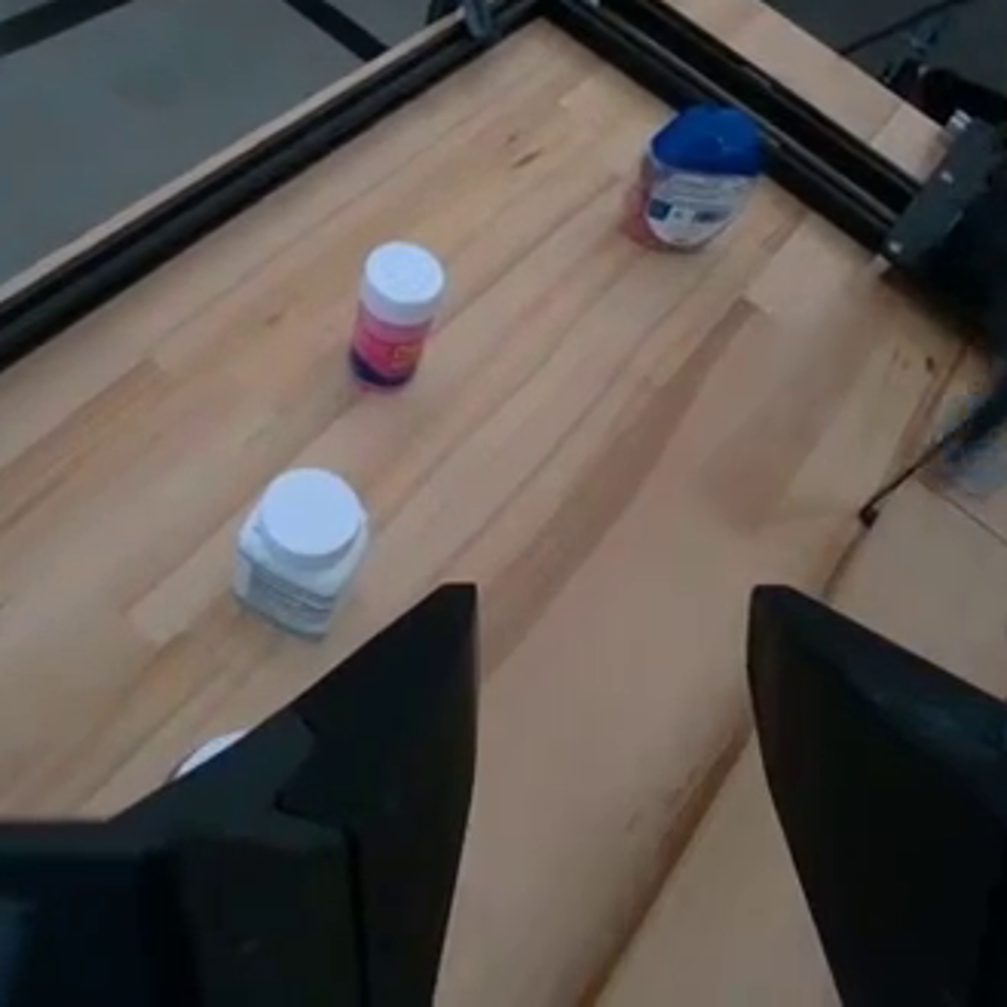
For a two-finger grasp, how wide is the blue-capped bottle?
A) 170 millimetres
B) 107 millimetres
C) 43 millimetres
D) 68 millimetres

D

